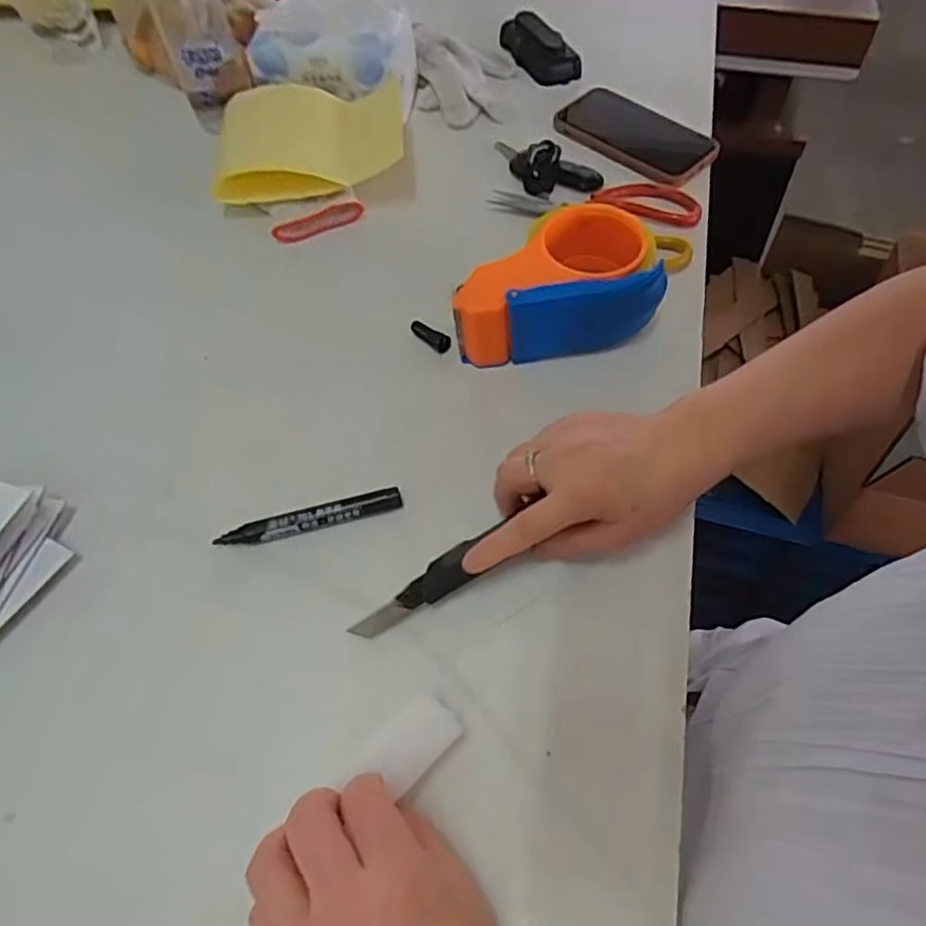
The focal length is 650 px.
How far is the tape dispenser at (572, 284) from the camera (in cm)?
49.1
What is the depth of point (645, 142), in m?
0.62
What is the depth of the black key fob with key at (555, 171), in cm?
59.2
